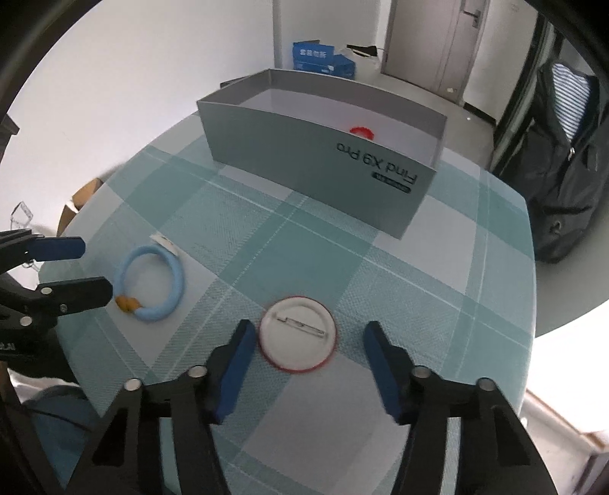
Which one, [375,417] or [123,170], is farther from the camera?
[123,170]

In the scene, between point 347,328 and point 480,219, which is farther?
point 480,219

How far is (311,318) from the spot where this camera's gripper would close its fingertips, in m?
0.008

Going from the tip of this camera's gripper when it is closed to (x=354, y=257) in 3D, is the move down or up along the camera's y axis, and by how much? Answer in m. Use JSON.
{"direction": "up", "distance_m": 0.041}

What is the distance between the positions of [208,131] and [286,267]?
136 mm

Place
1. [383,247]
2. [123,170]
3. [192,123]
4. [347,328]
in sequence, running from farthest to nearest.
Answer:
[192,123], [123,170], [383,247], [347,328]

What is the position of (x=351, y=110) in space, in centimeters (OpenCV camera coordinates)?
(3.7, -14.3, 18.3)

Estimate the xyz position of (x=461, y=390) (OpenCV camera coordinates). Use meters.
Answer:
(0.053, 0.044, 0.061)

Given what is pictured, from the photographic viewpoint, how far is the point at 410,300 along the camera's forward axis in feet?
0.44

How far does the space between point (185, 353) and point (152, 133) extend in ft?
3.26

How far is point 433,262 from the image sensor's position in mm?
146

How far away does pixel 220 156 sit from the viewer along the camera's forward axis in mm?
184

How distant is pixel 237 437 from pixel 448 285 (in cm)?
15.8

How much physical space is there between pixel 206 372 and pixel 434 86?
8.319ft

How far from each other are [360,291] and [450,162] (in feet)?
0.62

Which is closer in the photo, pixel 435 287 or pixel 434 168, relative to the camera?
pixel 434 168

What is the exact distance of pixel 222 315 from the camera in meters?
0.13

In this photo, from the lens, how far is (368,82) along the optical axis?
1.12 metres

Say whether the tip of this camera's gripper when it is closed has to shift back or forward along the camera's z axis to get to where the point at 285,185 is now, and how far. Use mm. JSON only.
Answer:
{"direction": "forward", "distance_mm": 44}

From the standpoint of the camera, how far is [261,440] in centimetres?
9.4

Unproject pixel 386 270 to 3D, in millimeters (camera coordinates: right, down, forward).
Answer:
(48, 4, 143)

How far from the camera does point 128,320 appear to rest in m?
0.12

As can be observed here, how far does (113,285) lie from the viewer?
130mm

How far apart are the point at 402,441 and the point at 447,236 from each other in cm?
14.4

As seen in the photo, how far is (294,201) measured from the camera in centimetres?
16.9

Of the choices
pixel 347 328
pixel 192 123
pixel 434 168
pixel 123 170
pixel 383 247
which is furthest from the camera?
pixel 192 123

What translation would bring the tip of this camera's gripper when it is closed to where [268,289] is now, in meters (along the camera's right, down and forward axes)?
(-0.026, -0.022, 0.007)
